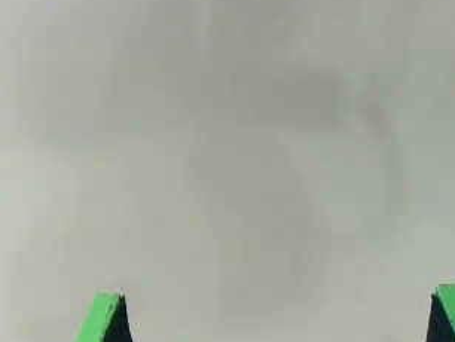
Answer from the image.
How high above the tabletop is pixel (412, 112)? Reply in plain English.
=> Its height is 0.0 centimetres.
